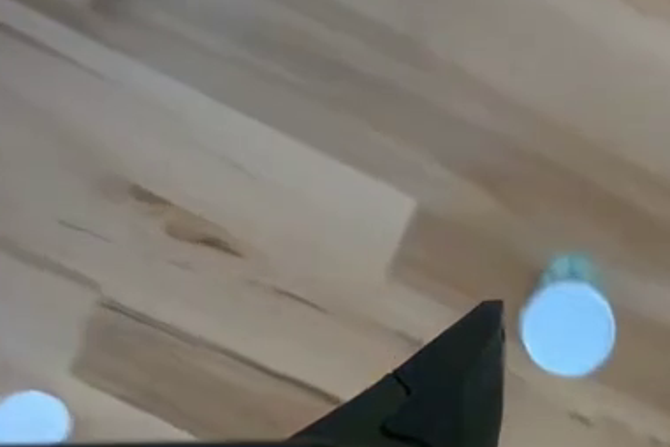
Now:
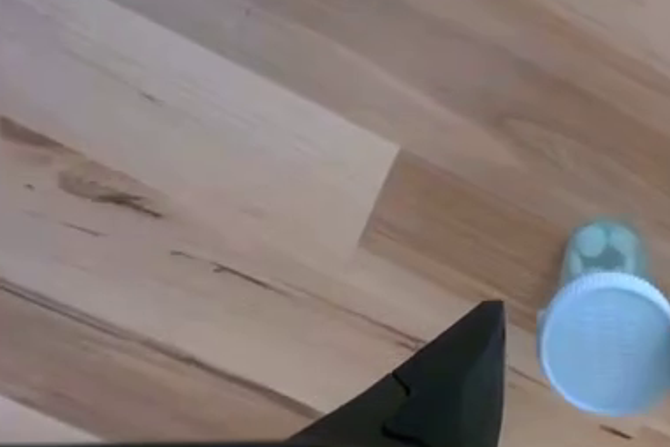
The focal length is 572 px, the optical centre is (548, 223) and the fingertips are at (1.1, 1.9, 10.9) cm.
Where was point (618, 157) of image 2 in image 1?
[578, 208]
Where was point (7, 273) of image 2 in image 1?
[121, 298]
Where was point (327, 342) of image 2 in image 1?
[363, 351]
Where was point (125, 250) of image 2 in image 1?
[212, 281]
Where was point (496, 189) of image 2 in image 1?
[488, 231]
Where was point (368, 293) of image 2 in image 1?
[394, 311]
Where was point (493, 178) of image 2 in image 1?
[485, 223]
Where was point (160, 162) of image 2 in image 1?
[243, 214]
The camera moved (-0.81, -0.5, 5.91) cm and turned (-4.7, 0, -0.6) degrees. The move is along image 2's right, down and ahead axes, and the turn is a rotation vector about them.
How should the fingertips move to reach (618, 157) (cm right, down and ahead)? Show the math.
In image 1: (578, 208)
Lens distortion: small
Without the rotation = (578, 208) rotated by (4.7, 0, 0.6) degrees = (579, 161)
Disparity in x = 579 − 618 = -39 px
Pixels from centre = 579 − 548 = 31 px
Depth = (focal length × move right − pixels from centre × move ahead) ÷ disparity = (572 × (-0.81) − 31 × 5.91) ÷ (-39) = (-463.32 − 183.21) ÷ (-39) = -646.53 ÷ (-39) = 16.6 cm
Right of the camera = (x − centre x) × depth ÷ focal length = (618 − 548) × 16.6 ÷ 572 = 2.0 cm
Down from the camera = (y − centre y) × depth ÷ focal length = (157 − 223) × 16.6 ÷ 572 = -1.9 cm
Offset = (right, down, depth) − fingertips = (2.0, -1.9, 16.6) − (1.1, 1.9, 10.9) = (0.9, -3.8, 5.7) cm
Is that point where the fingertips would close? no
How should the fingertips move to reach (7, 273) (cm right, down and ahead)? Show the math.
In image 1: (121, 298)
Lens distortion: small
Without the rotation = (121, 298) rotated by (4.7, 0, 0.6) degrees = (123, 246)
Disparity in x = 123 − 7 = 116 px
Pixels from centre = 123 − 548 = -425 px
Depth = (focal length × move right − pixels from centre × move ahead) ÷ disparity = (572 × (-0.81) − (-425) × 5.91) ÷ 116 = (-463.32 − (-2511.75)) ÷ 116 = 2048.43 ÷ 116 = 17.7 cm
Right of the camera ≈ -17.0 cm
Down from the camera ≈ 1.6 cm
Offset = (right, down, depth) − fingertips = (-17.0, 1.6, 17.7) − (1.1, 1.9, 10.9) = (-18.1, -0.3, 6.8) cm
Is that point where the fingertips would close? no
